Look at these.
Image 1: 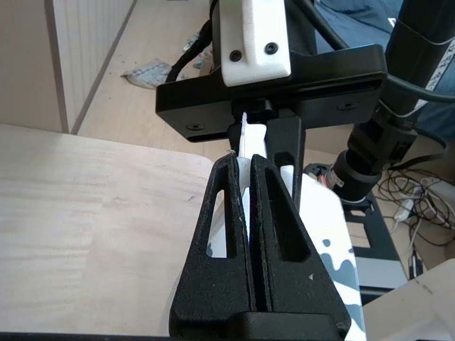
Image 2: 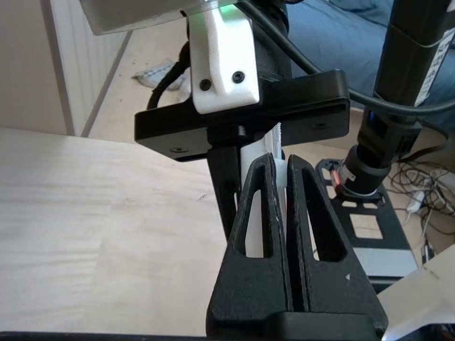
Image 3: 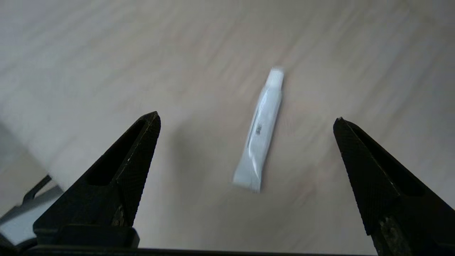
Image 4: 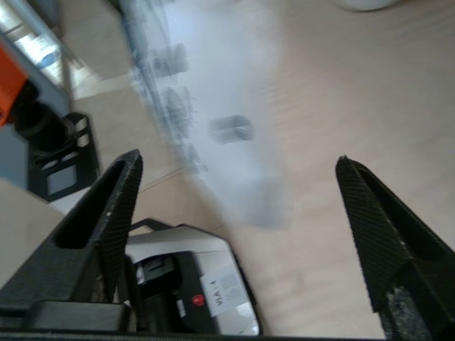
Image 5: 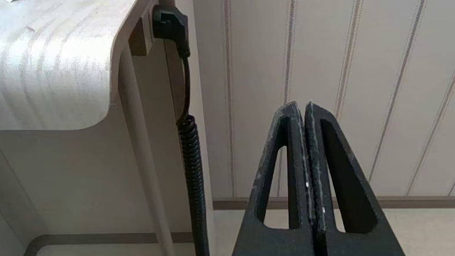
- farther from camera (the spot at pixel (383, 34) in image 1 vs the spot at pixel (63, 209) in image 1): The spot at pixel (383, 34) in image 1.
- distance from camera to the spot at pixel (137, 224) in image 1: 29.5 cm.
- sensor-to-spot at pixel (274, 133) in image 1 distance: 16.0 cm.
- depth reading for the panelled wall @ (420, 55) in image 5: 76.6 cm.
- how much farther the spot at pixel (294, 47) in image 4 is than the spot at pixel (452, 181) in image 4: 12.5 cm.
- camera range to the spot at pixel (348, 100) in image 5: 86.9 cm.
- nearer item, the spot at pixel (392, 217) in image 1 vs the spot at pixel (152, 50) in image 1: The spot at pixel (392, 217) in image 1.
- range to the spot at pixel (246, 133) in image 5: 98.6 cm.
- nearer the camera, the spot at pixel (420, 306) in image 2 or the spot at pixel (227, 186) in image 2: The spot at pixel (227, 186) in image 2.
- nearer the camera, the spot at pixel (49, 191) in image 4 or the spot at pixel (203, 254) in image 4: The spot at pixel (49, 191) in image 4.
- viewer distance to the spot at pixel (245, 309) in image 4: 74.2 cm.
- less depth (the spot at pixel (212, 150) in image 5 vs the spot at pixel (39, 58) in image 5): The spot at pixel (39, 58) in image 5.
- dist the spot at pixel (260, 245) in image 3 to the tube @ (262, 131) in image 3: 6.6 cm.
